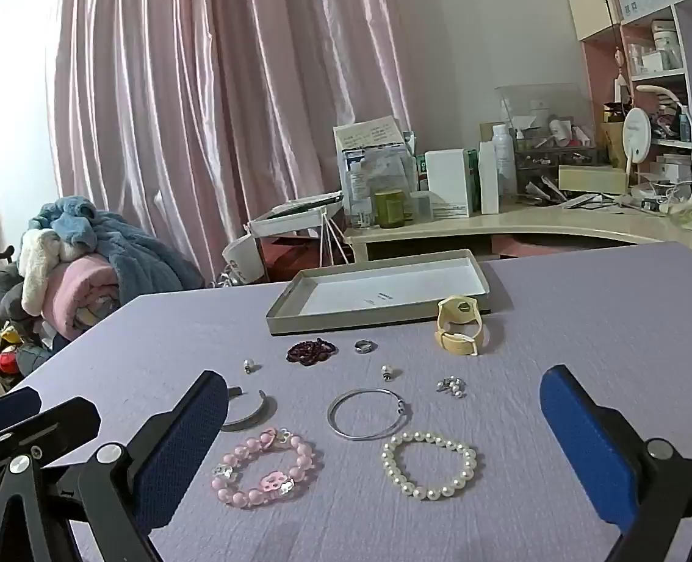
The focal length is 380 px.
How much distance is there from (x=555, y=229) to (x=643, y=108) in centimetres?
57.5

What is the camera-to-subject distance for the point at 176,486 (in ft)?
0.249

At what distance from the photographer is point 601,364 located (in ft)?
0.968

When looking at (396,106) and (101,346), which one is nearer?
(101,346)

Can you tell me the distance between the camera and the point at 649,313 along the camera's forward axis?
1.122 feet

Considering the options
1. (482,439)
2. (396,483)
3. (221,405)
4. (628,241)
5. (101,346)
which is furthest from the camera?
(628,241)

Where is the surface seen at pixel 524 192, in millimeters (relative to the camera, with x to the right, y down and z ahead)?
(556, -277, 1062)

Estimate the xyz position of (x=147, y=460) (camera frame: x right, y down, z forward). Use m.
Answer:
(-0.045, 0.040, 0.069)

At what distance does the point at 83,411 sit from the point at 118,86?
1.688m

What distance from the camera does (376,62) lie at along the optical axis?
1144 mm

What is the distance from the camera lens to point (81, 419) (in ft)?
0.388

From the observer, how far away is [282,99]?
1.166 m

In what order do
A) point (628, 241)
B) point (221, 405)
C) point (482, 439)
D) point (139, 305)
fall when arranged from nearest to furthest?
point (221, 405) < point (482, 439) < point (628, 241) < point (139, 305)

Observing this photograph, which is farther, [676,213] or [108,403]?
[676,213]

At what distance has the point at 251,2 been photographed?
104.2cm

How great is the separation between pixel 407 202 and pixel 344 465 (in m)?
0.830

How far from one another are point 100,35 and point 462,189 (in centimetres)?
165.1

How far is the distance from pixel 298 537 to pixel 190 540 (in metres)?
0.084

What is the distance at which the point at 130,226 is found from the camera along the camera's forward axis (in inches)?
51.39

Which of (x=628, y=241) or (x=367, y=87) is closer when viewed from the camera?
(x=628, y=241)

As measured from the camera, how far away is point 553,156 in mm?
1035

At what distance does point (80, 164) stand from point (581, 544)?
201.4 centimetres

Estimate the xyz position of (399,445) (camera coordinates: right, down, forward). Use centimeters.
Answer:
(4.0, 13.2, 27.8)
